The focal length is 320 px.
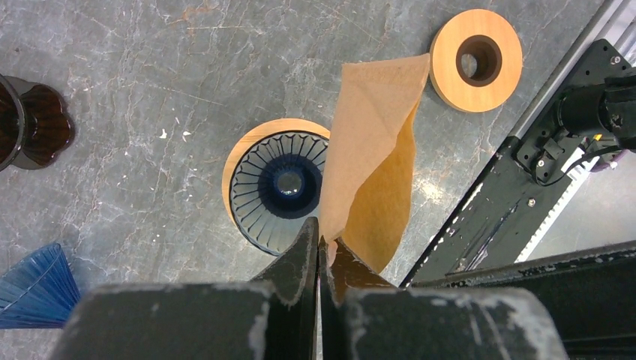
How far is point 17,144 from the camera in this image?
0.275 meters

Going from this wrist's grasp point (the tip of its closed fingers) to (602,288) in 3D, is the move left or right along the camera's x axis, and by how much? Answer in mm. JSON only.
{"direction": "right", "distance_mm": 74}

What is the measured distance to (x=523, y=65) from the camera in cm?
42.5

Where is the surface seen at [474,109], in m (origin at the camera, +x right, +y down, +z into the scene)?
(0.185, -0.087, 0.395)

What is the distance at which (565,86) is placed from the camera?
0.427 meters

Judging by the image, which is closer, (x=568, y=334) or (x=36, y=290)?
(x=568, y=334)

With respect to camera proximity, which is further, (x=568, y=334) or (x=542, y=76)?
(x=542, y=76)

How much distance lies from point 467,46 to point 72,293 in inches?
20.94

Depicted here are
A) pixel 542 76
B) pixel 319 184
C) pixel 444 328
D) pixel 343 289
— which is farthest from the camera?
pixel 542 76

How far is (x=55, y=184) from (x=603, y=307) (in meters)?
0.461

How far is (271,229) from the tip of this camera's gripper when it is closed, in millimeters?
148

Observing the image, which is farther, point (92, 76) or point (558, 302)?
point (92, 76)

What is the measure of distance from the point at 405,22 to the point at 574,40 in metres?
0.241

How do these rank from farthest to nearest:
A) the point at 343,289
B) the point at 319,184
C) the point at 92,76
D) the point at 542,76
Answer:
the point at 542,76 > the point at 92,76 > the point at 319,184 > the point at 343,289

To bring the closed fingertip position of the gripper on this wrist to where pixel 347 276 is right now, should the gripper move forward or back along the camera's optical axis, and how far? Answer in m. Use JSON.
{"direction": "back", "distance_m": 0.070}

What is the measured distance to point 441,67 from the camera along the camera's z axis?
38.2 cm

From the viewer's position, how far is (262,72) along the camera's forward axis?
1.236 feet

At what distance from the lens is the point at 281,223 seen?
0.956ft

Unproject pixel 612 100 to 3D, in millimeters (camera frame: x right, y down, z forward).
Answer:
(309, -86, 343)

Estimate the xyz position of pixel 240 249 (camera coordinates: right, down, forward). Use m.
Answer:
(-0.101, 0.084, 0.396)

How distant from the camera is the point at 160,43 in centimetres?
35.6

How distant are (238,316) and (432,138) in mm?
419

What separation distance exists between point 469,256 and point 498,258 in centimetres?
4.4

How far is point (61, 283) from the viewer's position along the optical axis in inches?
13.11

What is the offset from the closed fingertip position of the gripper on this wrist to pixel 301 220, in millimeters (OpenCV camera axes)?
(-18, 17, 146)

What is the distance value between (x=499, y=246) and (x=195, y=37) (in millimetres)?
471

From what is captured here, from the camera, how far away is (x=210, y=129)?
37.5 centimetres
